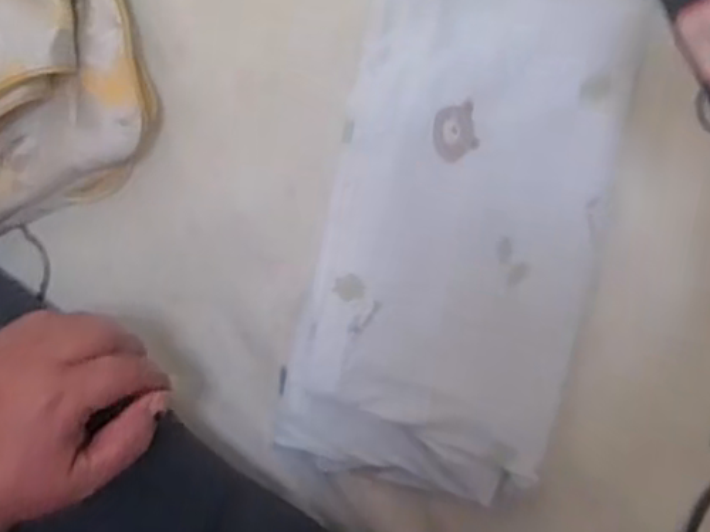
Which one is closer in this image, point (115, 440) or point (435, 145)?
point (115, 440)

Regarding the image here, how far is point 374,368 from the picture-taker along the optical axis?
0.515 m

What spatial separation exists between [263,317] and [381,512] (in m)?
0.137

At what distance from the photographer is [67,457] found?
15.98 inches

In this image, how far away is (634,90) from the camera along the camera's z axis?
20.78 inches

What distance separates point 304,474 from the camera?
55.5cm

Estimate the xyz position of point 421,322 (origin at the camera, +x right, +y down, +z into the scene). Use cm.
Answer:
(3.7, 3.2, 52.1)

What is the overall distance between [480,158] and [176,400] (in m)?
0.235

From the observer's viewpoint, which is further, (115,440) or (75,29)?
(75,29)

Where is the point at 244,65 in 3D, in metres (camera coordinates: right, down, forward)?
(-0.067, -0.123, 0.549)

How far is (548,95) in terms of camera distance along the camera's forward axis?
52.6cm

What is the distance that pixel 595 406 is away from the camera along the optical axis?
0.538 meters

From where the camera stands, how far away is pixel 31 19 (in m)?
0.518

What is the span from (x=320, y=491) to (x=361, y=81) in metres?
0.248

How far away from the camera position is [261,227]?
1.786 feet

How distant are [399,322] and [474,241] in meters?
0.063

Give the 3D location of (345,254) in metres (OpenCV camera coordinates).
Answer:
(-0.006, -0.007, 0.518)

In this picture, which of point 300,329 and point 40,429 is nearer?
point 40,429

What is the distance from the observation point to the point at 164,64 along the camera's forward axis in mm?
551

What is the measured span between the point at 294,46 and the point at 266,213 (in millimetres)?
103

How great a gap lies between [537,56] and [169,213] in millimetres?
237
